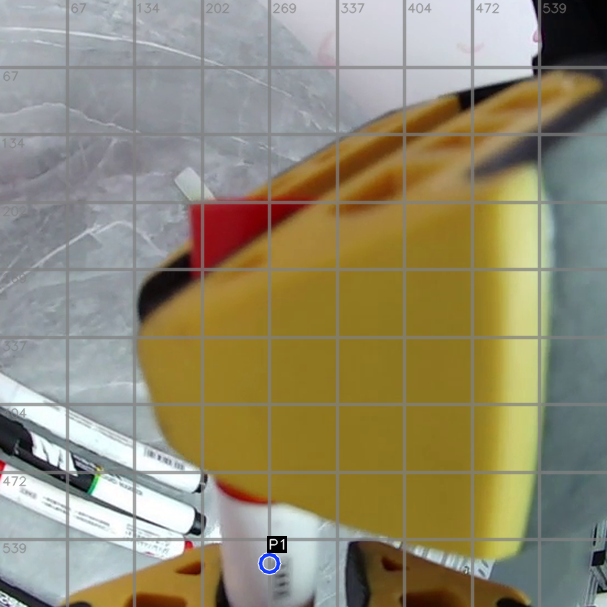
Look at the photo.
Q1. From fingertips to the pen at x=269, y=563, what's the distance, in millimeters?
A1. 28 millimetres

